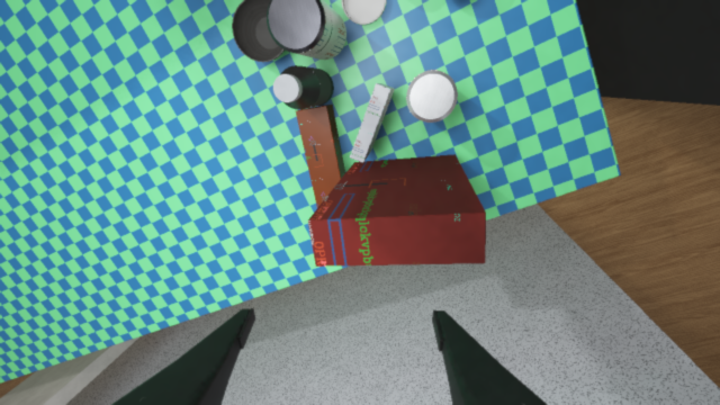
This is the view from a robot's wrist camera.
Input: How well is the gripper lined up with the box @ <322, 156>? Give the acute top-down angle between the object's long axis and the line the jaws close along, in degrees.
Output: 80 degrees
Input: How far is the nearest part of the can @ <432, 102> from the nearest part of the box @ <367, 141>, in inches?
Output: 0.8 inches
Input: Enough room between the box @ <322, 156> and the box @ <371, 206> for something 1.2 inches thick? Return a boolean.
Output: false
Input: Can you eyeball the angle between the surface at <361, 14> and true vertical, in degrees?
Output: 90 degrees
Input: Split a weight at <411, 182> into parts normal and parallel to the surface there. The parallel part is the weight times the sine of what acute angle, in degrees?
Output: 90 degrees
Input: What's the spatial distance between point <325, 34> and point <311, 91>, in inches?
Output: 2.6 inches
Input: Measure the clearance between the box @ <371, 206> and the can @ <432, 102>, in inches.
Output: 2.5 inches
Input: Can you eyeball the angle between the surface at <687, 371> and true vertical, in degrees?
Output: 0 degrees
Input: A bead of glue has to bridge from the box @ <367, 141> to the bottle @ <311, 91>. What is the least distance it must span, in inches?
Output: 2.5 inches
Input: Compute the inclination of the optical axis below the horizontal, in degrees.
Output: 69 degrees
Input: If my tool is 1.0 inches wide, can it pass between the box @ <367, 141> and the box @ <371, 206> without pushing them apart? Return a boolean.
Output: false
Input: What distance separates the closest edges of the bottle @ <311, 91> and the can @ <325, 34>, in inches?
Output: 0.5 inches
